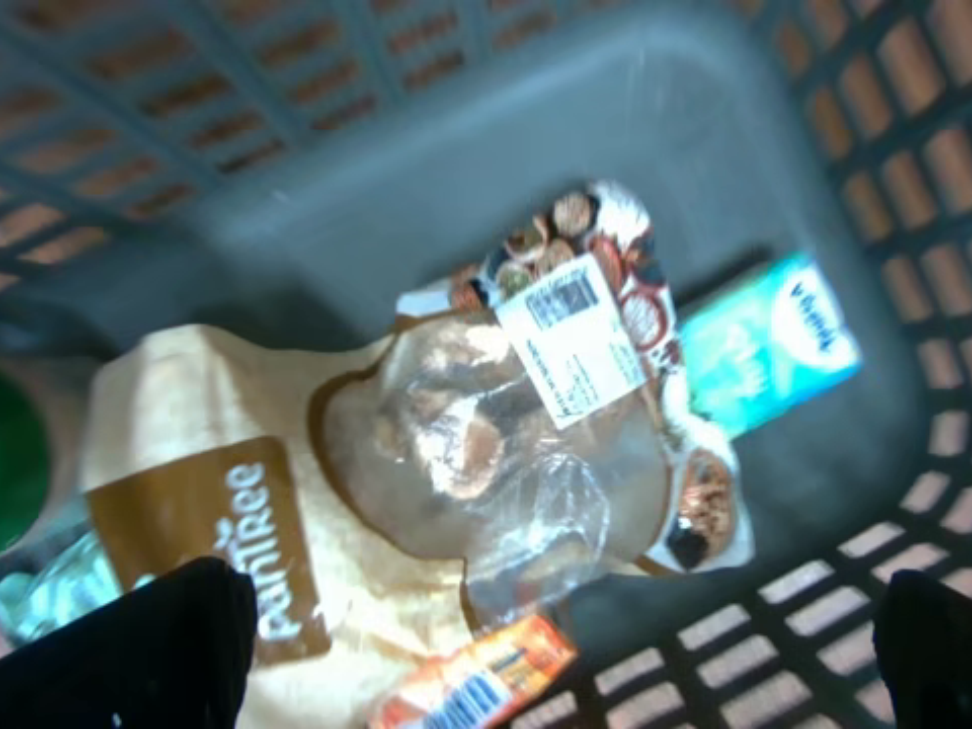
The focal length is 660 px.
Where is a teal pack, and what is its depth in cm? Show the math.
Location: (770, 347)
Edge pixels: (689, 386), (837, 305)
Apparent size = sqrt((837 - 689)^2 + (386 - 305)^2) = 169 px
True size: about 6.5 cm
Distance = focal length * true size / apparent size = 660 * 6.5 / 169 = 25.4 cm
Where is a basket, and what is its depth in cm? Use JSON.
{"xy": [950, 142], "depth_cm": 20.4}
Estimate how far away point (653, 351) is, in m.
0.23
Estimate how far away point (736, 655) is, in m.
0.24
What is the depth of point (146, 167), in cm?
21.4
